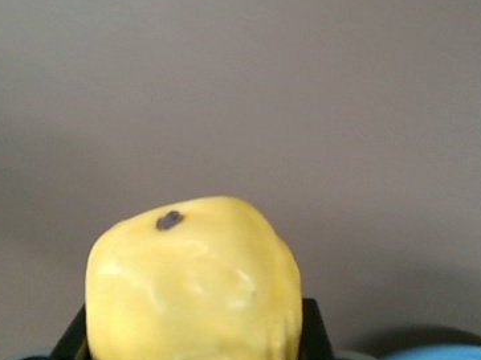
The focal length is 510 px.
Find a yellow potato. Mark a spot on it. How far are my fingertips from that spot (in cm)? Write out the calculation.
Where the fingertips would meet: at (205, 323), depth ≈ 16.4 cm
Yellow potato: at (192, 281), depth ≈ 12.4 cm
Forward = object depth - fingertip depth = 12.4 - 16.4 = -4.0 cm
Right of the fingertips ≈ 0.0 cm
Down from the fingertips ≈ -2.5 cm
Distance = √(forward² + right² + down²) = √((-4.0)² + 0.0² + (-2.5)²) = 4.7 cm
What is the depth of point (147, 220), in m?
0.136
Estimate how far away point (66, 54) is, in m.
0.328
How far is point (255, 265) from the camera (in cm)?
12.8
